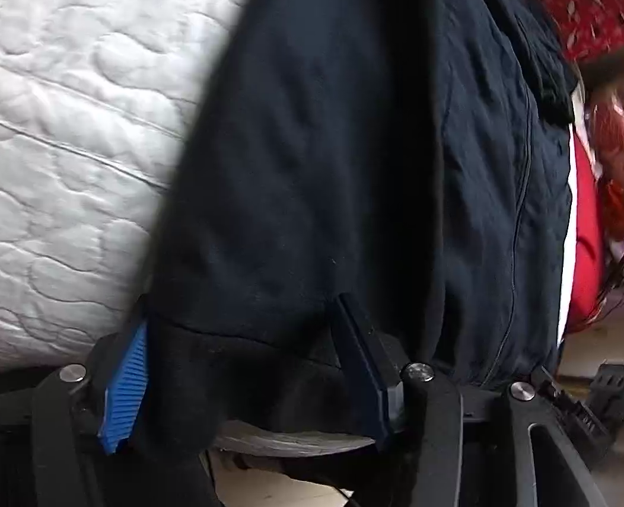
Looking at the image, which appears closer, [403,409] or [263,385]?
[403,409]

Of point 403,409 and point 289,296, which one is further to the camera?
point 289,296

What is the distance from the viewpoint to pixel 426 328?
0.452ft

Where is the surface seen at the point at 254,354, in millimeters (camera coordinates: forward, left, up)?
(113, 17, -33)

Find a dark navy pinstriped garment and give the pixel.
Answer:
(360, 127)

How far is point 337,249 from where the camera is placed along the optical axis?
0.388 ft

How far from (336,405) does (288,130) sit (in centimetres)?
9.9

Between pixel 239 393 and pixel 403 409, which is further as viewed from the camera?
pixel 239 393

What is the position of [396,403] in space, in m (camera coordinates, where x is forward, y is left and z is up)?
(0.077, -0.020, -0.034)

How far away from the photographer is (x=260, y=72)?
0.307ft

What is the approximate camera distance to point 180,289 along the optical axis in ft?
0.316

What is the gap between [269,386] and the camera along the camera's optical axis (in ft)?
0.384

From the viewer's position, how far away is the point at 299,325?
11.6cm

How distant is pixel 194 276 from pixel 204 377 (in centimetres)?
3.3

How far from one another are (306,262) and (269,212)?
0.068 ft

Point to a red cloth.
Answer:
(586, 235)

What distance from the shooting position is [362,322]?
0.336 ft

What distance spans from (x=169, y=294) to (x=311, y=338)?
4.8 centimetres

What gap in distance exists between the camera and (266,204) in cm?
10.1
